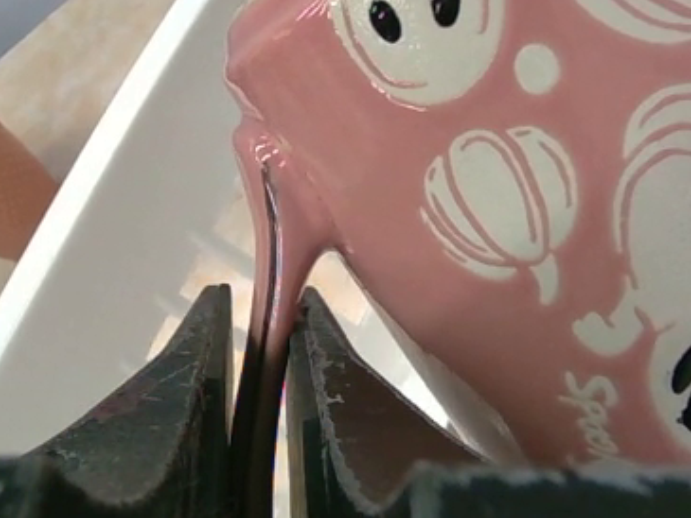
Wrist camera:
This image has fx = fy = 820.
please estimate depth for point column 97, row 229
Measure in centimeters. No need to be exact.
21 cm

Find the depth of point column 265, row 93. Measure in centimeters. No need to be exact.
10 cm

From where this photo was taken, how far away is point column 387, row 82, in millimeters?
96 mm

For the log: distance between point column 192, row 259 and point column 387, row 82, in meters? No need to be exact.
0.14 m

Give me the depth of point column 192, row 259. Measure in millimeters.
229 mm

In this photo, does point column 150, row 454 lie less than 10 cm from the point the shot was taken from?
Yes

